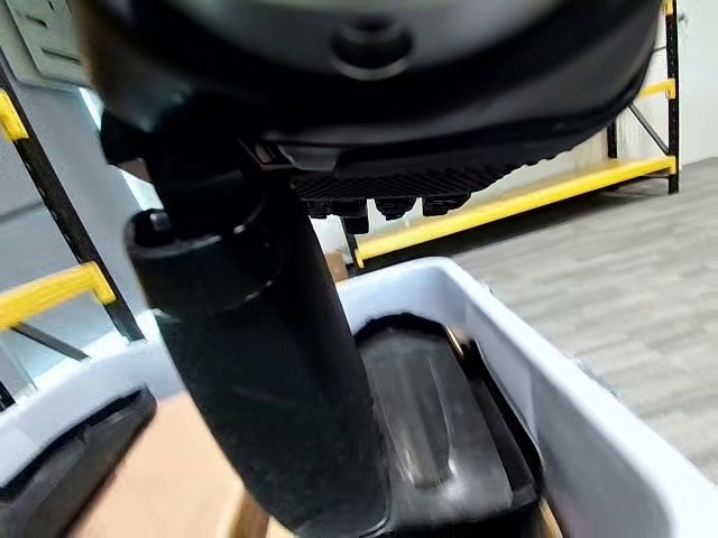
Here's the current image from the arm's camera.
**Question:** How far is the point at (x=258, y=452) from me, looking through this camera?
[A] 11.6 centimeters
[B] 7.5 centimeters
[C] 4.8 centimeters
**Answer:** [B]

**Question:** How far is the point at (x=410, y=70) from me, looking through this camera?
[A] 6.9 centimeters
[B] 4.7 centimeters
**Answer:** [B]

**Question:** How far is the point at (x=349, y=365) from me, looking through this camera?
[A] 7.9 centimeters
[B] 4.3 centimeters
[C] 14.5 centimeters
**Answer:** [A]

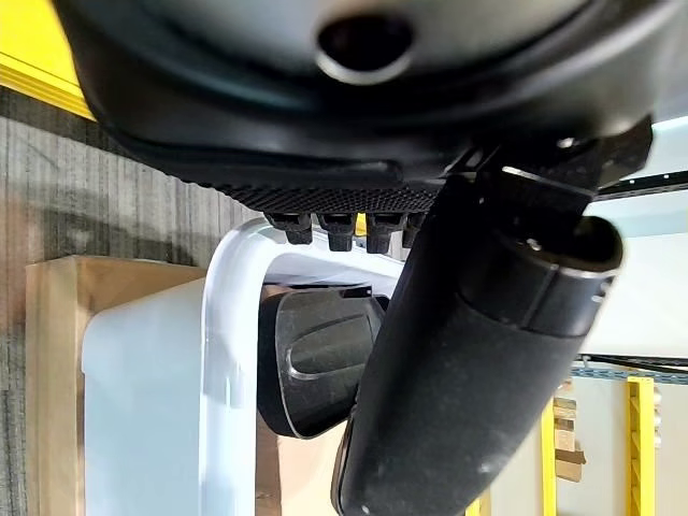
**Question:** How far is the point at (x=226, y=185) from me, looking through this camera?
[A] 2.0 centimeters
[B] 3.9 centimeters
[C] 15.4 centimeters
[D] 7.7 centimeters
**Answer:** [D]

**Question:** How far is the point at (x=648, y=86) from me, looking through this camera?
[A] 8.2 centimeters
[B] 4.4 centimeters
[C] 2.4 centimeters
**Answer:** [B]

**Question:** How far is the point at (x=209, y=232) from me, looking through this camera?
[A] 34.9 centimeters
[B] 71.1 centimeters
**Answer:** [B]

